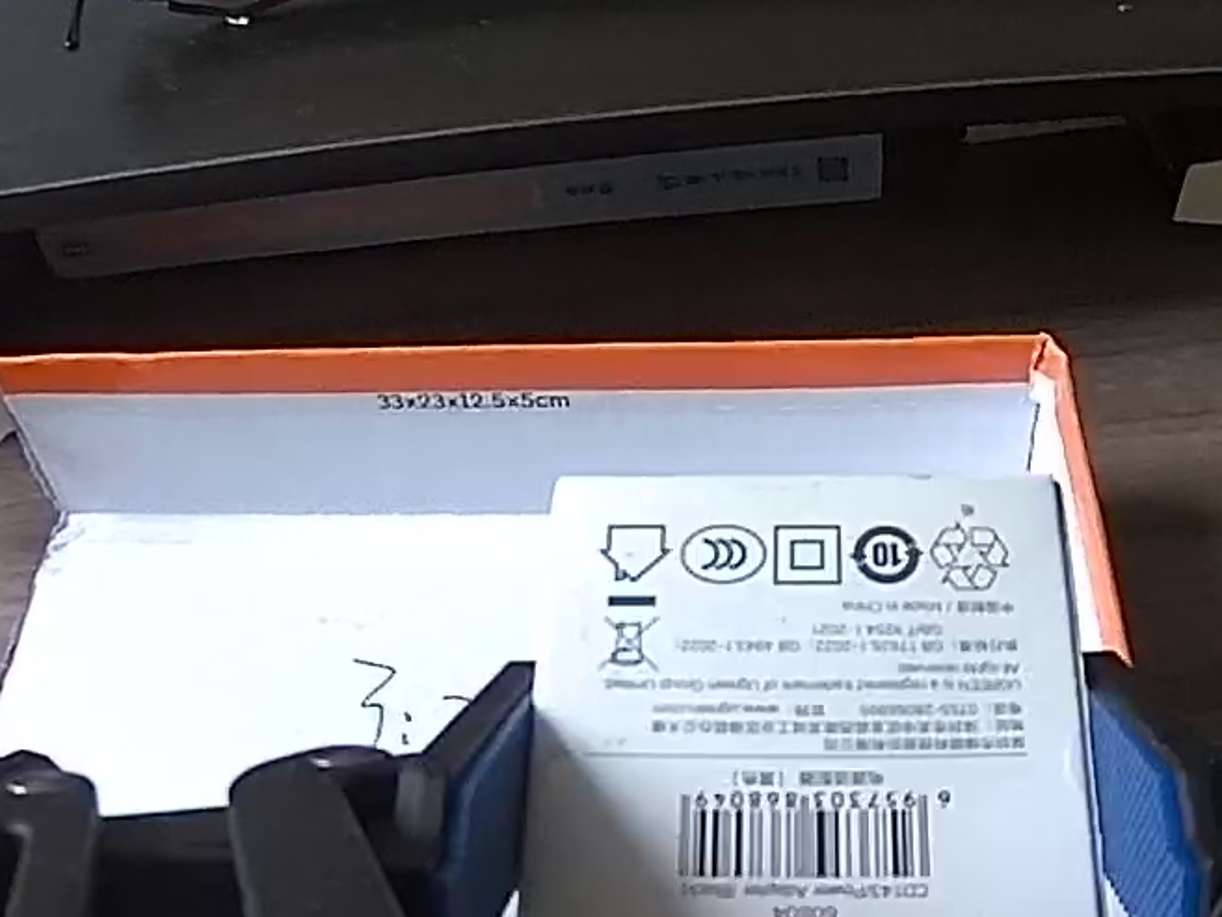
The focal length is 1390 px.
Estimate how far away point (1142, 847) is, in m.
0.107
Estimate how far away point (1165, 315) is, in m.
0.347
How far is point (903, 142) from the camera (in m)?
0.375
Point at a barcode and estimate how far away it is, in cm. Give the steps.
Position in the image: (871, 837)
Edge pixels: (679, 837), (929, 837)
Apparent span = 929 − 679 = 250 px
Actual span ≈ 2.2 cm
Depth = focal length × actual span ÷ apparent span = 1390 × 2.2 ÷ 250 = 12.2 cm
